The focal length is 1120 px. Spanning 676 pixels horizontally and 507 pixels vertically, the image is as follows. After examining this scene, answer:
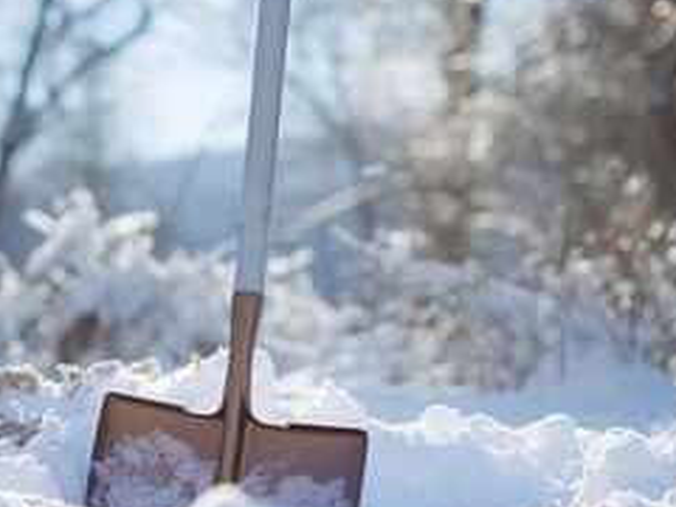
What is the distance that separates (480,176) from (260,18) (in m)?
9.26

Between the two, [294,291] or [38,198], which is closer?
[294,291]

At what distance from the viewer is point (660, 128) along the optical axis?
9156 mm

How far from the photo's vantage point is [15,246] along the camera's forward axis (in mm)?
14554

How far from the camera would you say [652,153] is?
10521mm

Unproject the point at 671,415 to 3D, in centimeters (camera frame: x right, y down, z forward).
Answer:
(139, 68, 475)

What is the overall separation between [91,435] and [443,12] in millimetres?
11228

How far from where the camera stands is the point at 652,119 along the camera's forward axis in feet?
30.9

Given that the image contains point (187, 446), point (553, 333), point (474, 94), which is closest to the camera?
point (187, 446)

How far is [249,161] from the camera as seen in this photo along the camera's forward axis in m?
2.48

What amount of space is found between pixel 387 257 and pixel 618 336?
4.56 ft

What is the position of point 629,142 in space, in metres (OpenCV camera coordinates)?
(2.85, -1.09, 11.16)

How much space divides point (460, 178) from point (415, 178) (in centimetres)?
60

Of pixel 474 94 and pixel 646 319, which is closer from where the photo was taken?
pixel 646 319

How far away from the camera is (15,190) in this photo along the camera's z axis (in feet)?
70.3

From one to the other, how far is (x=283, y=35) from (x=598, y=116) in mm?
9391

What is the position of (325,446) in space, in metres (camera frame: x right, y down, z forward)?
(-0.03, 0.42, 2.43)

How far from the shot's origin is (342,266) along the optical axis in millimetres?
7132

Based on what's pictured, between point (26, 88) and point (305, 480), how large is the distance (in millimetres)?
10007

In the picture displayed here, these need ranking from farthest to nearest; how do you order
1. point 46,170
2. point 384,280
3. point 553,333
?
1. point 46,170
2. point 384,280
3. point 553,333

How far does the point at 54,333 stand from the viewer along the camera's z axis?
21.7 ft

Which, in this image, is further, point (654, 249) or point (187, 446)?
point (654, 249)

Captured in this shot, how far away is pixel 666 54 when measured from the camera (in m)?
9.52
